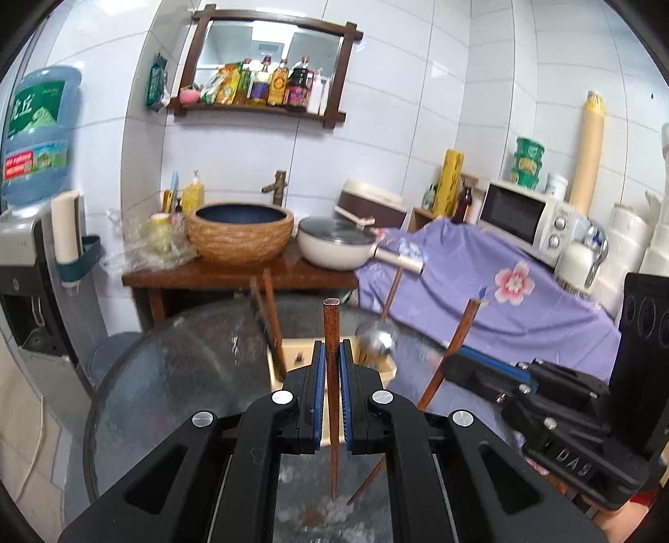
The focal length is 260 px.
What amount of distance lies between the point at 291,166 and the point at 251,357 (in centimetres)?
89.3

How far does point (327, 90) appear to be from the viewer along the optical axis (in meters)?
0.945

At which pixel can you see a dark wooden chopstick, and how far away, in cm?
(332, 326), 11.7 cm

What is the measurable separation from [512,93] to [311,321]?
1391 mm

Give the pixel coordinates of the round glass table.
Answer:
(174, 376)

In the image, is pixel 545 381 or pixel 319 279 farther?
pixel 319 279

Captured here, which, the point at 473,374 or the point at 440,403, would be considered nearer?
the point at 473,374

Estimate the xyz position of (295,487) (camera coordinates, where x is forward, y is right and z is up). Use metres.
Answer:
(0.250, -0.051, -0.282)

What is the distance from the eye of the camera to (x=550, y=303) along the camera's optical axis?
62.1 centimetres

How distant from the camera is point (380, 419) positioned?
7.1cm

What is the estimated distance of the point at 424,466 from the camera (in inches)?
1.83

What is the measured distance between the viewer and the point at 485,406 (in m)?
0.418

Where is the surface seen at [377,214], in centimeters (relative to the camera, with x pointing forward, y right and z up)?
(104.4, 17.7, 23.6)

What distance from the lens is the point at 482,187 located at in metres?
1.079

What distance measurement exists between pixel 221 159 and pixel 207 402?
979 mm

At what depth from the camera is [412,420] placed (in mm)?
65

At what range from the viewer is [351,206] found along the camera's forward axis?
1.050 m

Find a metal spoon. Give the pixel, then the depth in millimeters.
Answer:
(376, 339), 313 millimeters

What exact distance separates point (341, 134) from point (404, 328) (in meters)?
0.908

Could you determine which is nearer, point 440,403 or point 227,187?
point 440,403

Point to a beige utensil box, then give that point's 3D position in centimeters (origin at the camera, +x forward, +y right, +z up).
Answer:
(292, 355), at (30.7, -5.2, -10.5)
